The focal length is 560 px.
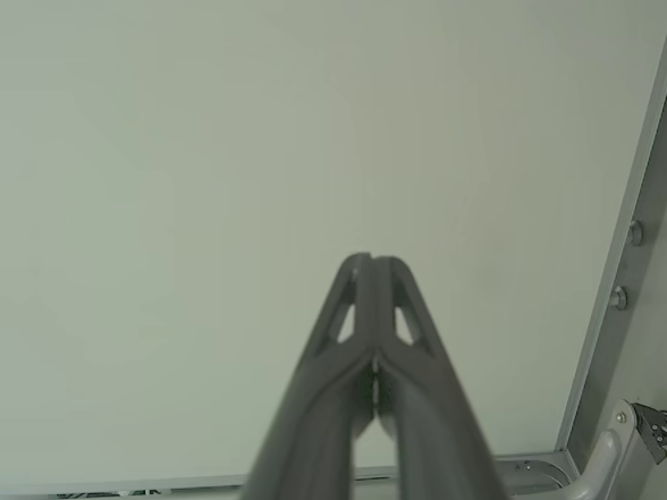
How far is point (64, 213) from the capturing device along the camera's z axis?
0.661 m

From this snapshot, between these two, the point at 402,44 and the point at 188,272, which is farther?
the point at 188,272

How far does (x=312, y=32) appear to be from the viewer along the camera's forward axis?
58.5cm

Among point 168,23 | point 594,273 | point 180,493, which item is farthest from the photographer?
point 180,493

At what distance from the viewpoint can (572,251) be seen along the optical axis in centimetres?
73.9

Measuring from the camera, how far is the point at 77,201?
654 mm

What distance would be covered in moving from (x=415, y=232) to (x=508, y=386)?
12.53 inches

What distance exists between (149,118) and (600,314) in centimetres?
66.5

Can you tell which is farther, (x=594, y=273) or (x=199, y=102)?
(x=594, y=273)

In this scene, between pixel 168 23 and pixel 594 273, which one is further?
pixel 594 273

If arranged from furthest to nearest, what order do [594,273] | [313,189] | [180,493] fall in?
1. [180,493]
2. [594,273]
3. [313,189]

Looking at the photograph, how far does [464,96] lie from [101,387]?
62.5 cm

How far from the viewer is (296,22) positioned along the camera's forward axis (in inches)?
22.79

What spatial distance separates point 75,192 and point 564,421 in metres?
0.801

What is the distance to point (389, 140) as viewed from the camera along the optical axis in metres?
0.649

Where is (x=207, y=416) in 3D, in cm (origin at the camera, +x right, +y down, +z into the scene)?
(-18.6, 24.6, 83.8)

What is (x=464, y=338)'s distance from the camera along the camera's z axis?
80.5 centimetres

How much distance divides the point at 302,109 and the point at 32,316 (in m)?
0.442

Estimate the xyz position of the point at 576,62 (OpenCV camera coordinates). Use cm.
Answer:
(27.7, -21.3, 61.0)

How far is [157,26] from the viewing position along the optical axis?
573 mm

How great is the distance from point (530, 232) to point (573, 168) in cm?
9.9

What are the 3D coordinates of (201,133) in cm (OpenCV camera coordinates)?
(-15.0, -13.3, 63.1)

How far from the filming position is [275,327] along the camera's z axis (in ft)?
2.528
